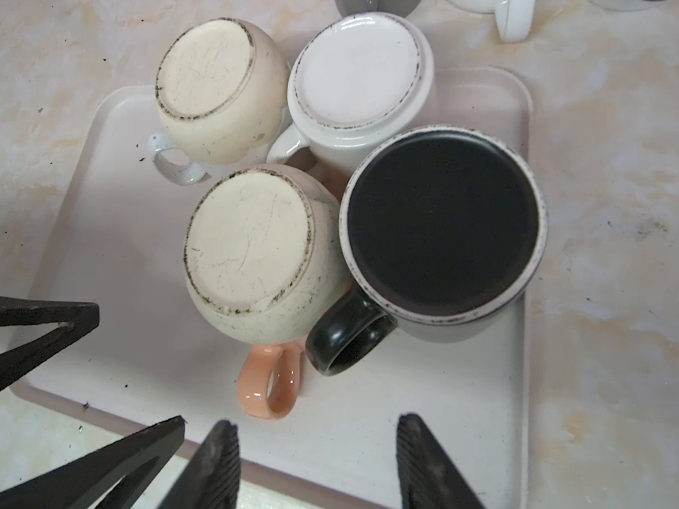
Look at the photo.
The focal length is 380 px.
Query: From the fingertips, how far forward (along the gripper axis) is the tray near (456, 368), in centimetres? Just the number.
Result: 9.6
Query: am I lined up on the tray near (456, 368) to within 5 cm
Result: no
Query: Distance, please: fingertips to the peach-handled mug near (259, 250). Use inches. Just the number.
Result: 3.7
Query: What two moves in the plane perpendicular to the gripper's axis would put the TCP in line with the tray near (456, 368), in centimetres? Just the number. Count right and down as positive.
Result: 8.3, 8.2
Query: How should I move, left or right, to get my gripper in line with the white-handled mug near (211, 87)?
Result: left
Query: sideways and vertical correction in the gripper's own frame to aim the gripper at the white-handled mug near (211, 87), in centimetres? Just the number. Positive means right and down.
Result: -5.7, -5.3
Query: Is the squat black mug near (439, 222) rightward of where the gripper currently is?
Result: yes
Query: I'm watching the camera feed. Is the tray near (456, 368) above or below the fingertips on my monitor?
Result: above
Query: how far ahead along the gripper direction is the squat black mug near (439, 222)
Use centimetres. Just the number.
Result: 7.3
